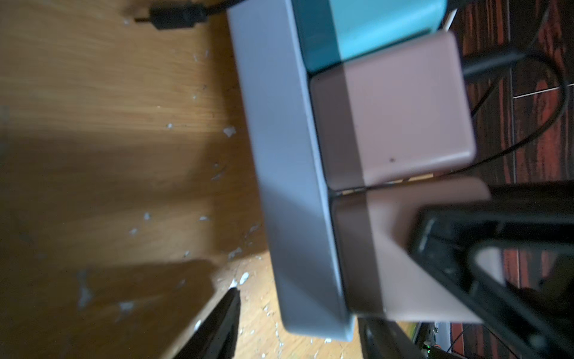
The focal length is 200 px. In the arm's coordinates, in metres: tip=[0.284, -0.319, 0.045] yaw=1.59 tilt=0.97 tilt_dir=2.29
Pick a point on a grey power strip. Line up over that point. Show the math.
Grey power strip: pixel (288, 186)
Going straight down, the gripper lands at: (250, 277)
Offset right in the picture ≈ -0.020 m (as if seen from straight overhead; perspective puts the point's pixel right of the landing spot)
Offset up in the picture ≈ 0.046 m
Picture right, in the arm's axes = (cos(yaw), sin(yaw)) = (cos(1.59), sin(1.59)) = (-0.019, 1.000)
Picture up, in the arm's axes = (-sin(yaw), cos(yaw)) = (-1.000, -0.019)
Move = offset right × picture right + offset up × picture up = -0.020 × (-0.019, 1.000) + 0.046 × (-1.000, -0.019) = (-0.046, -0.021) m
Target = tip + move = (0.284, -0.319) + (-0.046, -0.021) = (0.238, -0.340) m
Length of the move = √((-0.046)² + (-0.021)²) = 0.051 m
Lined up before the move (within 0.02 m)? 0.051 ≥ 0.02, so no
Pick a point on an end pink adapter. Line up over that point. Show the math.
End pink adapter: pixel (398, 275)
Going straight down, the gripper lands at: (250, 277)
Offset right in the picture ≈ -0.001 m
Offset up in the picture ≈ 0.019 m
Picture right, in the arm's axes = (cos(yaw), sin(yaw)) = (cos(1.59), sin(1.59)) = (-0.019, 1.000)
Picture up, in the arm's axes = (-sin(yaw), cos(yaw)) = (-1.000, -0.019)
Move = offset right × picture right + offset up × picture up = -0.001 × (-0.019, 1.000) + 0.019 × (-1.000, -0.019) = (-0.019, -0.001) m
Target = tip + move = (0.284, -0.319) + (-0.019, -0.001) = (0.265, -0.320) m
Length of the move = √((-0.019)² + (-0.001)²) = 0.019 m
Lined up before the move (within 0.02 m)? 0.019 < 0.02, so yes
